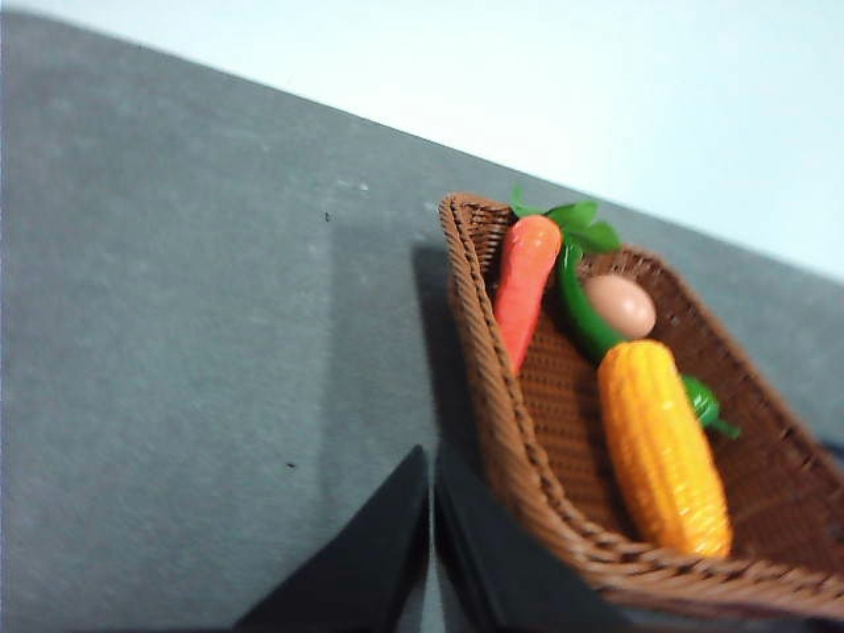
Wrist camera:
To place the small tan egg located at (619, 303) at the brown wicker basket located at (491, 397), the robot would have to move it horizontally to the left in the image.
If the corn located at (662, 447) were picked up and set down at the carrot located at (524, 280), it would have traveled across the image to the left.
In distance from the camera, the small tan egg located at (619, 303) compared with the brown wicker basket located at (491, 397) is farther.
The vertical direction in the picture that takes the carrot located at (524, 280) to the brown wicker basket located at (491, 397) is down.
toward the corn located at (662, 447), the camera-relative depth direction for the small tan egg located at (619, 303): closer
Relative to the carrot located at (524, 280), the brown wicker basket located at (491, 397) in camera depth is closer.
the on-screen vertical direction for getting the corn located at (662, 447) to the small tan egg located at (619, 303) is up
